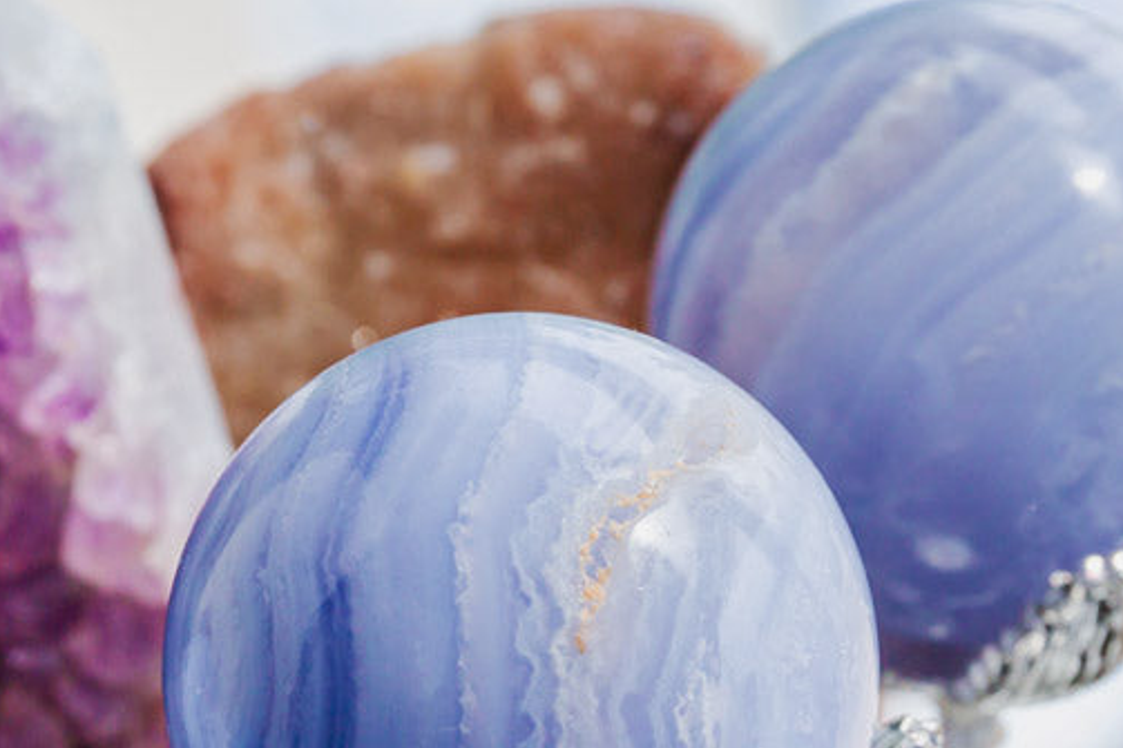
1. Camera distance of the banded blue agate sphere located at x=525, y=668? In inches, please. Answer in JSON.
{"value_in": 10.4}
